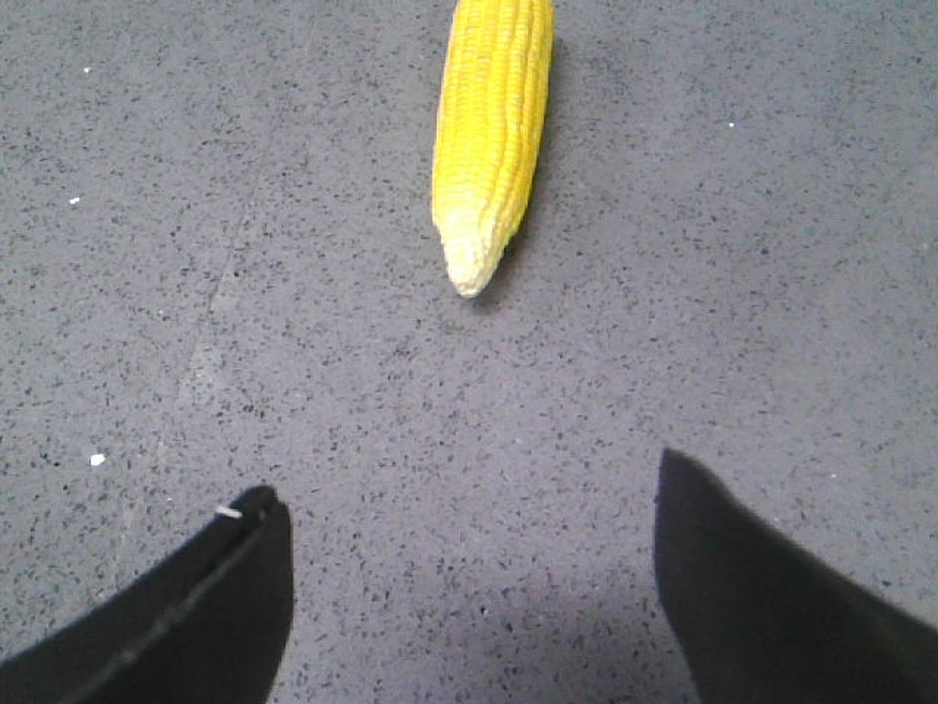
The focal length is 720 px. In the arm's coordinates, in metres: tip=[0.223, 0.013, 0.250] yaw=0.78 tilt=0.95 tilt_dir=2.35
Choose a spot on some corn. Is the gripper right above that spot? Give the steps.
Corn: at (493, 96)
Spot straight below the gripper: (483, 679)
Offset right in the image ≈ 0.010 m
Offset up in the image ≈ 0.221 m
Image right, in the arm's axes = (cos(yaw), sin(yaw)) = (cos(0.78), sin(0.78)) = (0.711, 0.703)
Image up, in the arm's axes = (-sin(yaw), cos(yaw)) = (-0.703, 0.711)
Move = offset right · image right + offset up · image up = 0.010 · (0.711, 0.703) + 0.221 · (-0.703, 0.711) = (-0.148, 0.164) m
Goal = tip + move = (0.223, 0.013) + (-0.148, 0.164) = (0.075, 0.177) m
Length of the move = √((-0.148)² + 0.164²) = 0.221 m
Lined up (within 0.02 m)? 0.221 ≥ 0.02, so no
